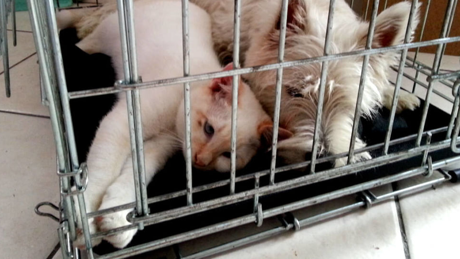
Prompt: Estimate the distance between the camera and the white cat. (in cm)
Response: 71.9

